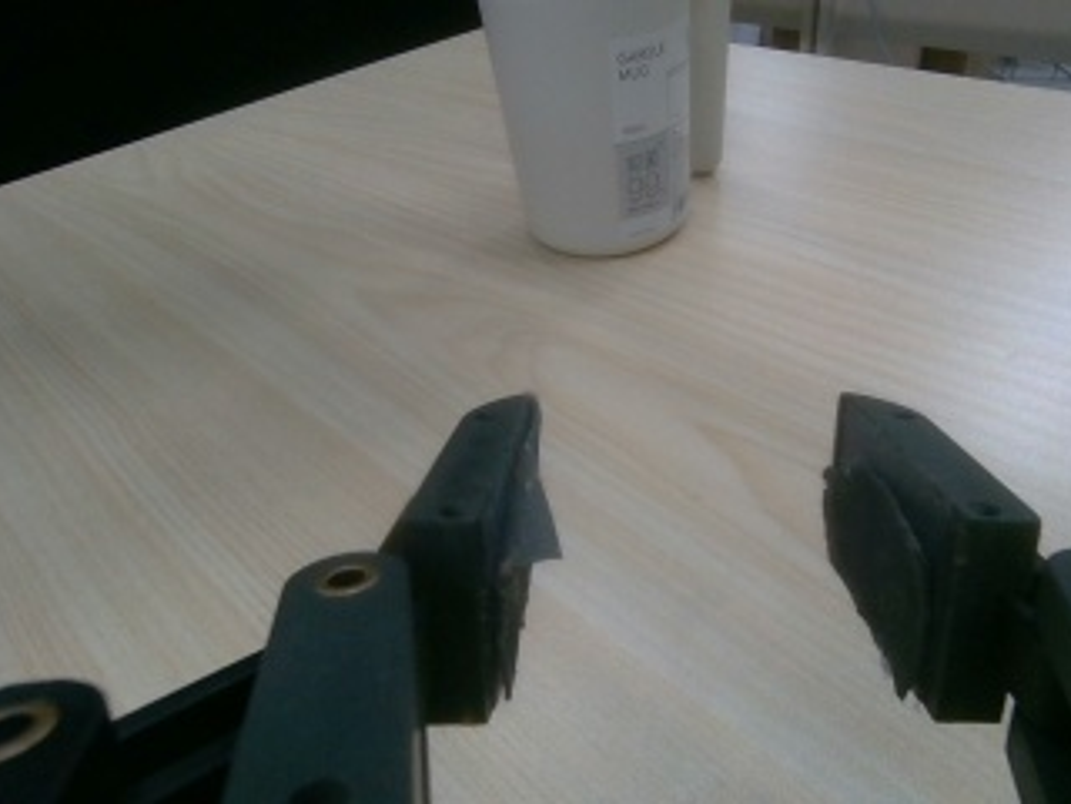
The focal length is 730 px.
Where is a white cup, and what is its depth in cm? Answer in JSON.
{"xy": [584, 55], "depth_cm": 23.5}
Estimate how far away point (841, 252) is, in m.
0.28
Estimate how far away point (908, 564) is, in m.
0.08
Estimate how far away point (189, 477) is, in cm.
21.4
